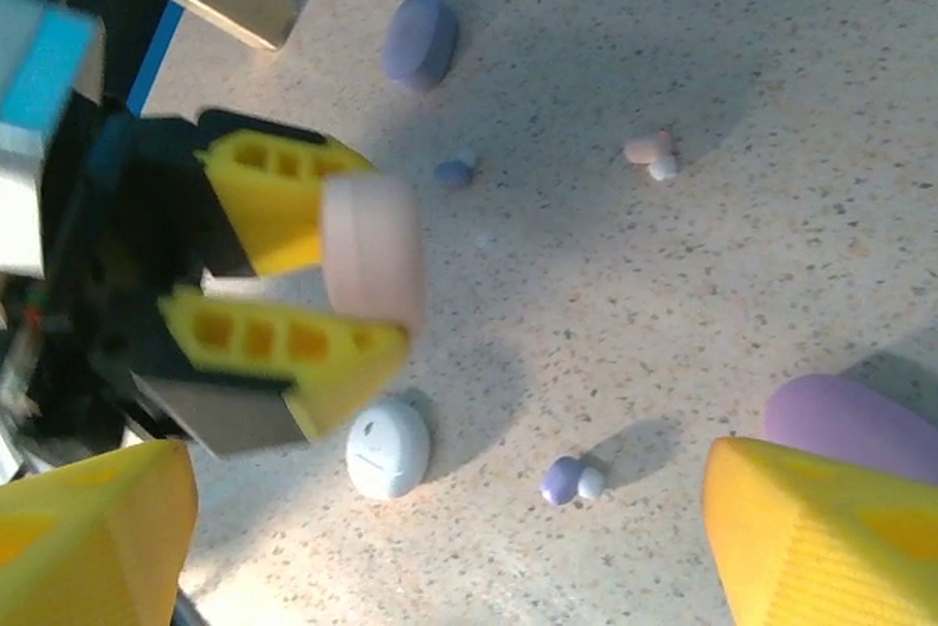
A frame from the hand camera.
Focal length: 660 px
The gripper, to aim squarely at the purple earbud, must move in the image down.
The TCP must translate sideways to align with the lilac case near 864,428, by 13.5 cm to the right.
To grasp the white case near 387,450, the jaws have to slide left.
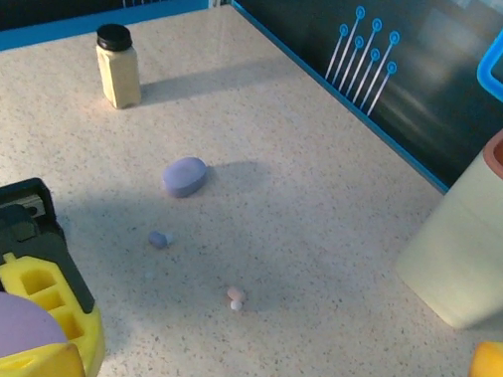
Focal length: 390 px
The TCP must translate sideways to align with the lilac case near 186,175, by 10.7 cm to the left.
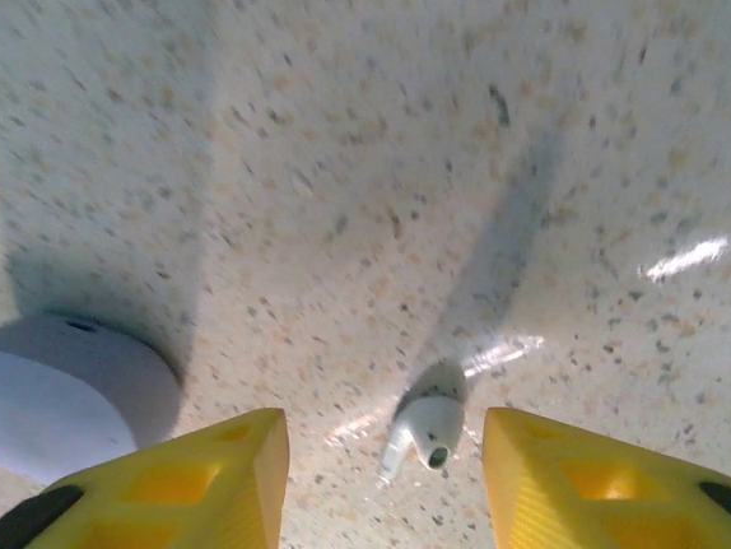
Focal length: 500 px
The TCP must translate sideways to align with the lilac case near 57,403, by 7.7 cm to the left.
